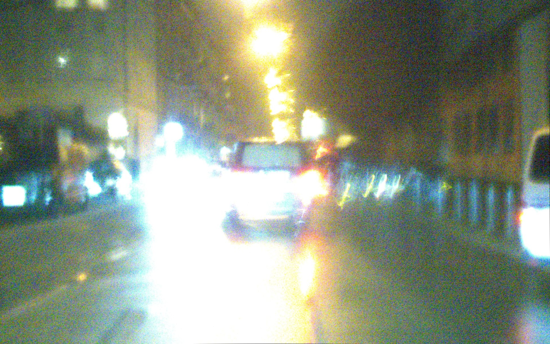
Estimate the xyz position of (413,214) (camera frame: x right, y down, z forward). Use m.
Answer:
(3.57, 1.17, 24.98)

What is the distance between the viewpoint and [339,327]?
8.77 meters

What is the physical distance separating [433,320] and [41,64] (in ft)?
146

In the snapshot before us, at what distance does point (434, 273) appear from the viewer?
13438 mm

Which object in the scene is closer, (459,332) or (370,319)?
(459,332)

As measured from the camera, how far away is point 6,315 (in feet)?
31.1

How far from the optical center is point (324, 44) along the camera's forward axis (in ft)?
117

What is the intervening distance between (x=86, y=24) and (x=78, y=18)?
0.49m

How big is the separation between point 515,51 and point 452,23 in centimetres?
475

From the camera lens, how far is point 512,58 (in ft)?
154

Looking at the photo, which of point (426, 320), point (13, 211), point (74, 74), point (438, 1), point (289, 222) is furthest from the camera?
point (74, 74)

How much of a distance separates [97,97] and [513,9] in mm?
21122

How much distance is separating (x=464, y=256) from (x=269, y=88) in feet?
70.1

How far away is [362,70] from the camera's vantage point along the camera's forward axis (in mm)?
35807

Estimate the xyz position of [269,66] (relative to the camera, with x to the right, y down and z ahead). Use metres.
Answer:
(-0.12, -3.72, 36.06)

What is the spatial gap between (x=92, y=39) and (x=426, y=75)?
1736 centimetres

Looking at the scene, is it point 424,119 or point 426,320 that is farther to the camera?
point 424,119

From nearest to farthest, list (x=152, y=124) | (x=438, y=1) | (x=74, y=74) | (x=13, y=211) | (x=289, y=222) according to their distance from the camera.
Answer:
(x=289, y=222), (x=13, y=211), (x=438, y=1), (x=74, y=74), (x=152, y=124)

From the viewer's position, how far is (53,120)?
129 feet

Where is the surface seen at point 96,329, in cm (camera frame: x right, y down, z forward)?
(-152, 137, 845)

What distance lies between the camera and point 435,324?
9095mm

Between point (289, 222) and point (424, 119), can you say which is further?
point (424, 119)

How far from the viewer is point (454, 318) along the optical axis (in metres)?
9.53
